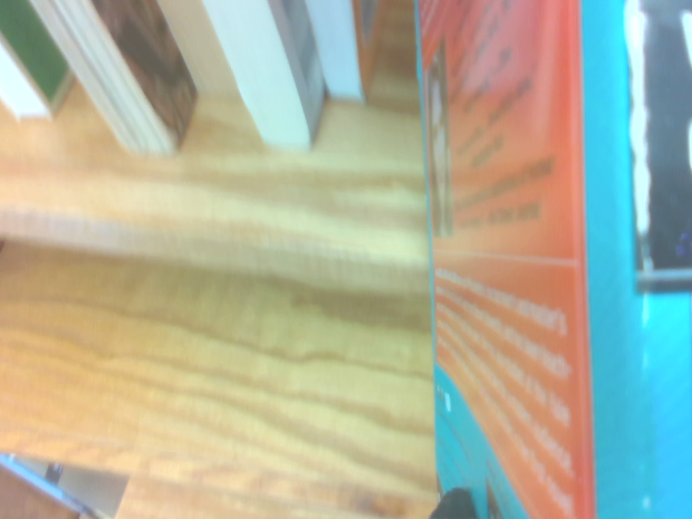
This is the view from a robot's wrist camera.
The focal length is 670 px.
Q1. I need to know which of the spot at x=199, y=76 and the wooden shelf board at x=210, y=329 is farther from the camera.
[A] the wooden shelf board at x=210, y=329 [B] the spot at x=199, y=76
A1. A

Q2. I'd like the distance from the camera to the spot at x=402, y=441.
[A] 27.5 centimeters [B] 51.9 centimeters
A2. B

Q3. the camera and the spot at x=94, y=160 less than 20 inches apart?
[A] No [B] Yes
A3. B

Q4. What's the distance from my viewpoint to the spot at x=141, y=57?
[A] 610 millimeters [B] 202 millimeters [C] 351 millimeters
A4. B

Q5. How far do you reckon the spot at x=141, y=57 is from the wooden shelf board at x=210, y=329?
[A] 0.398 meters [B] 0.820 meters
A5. A

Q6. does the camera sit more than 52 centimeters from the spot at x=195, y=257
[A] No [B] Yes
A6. A

